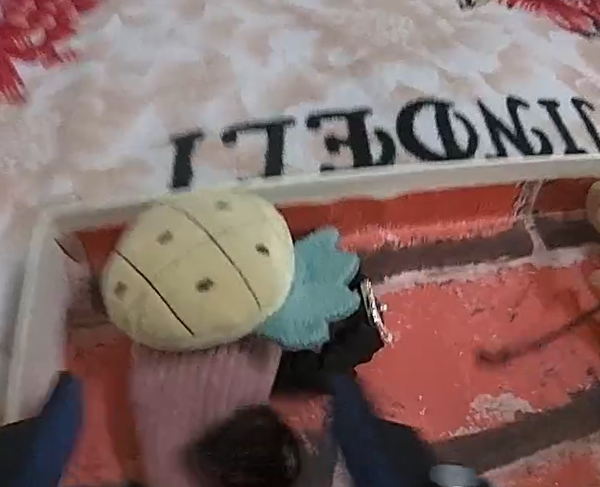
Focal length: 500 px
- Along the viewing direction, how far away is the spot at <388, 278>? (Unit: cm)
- 19.4 cm
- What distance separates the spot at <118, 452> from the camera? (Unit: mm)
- 145 mm
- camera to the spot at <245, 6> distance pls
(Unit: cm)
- 34.0 cm
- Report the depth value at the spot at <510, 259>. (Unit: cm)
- 20.4 cm
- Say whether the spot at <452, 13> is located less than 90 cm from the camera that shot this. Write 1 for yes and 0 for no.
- 1
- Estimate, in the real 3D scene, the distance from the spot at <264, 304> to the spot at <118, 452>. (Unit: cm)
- 7.0 cm
